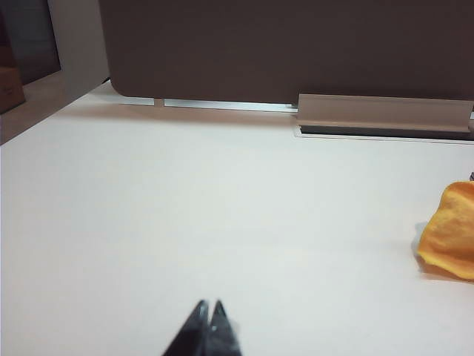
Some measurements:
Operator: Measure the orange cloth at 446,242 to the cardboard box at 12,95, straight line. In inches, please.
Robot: 131.6 in.
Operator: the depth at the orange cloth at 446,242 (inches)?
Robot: 13.8 in.
